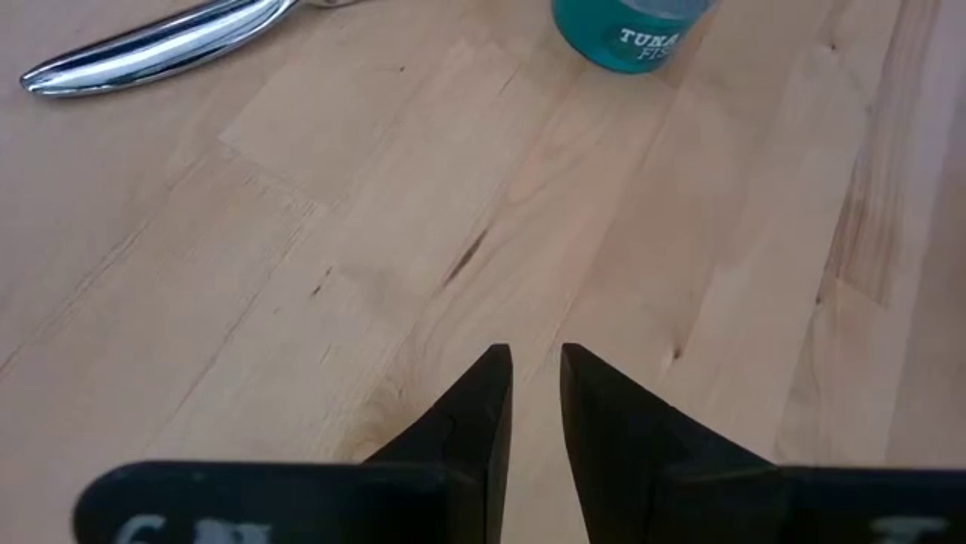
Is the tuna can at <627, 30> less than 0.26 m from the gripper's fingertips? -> Yes.
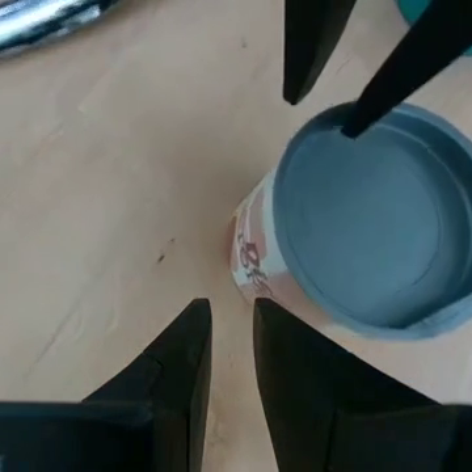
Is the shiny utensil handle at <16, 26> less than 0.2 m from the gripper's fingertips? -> Yes.
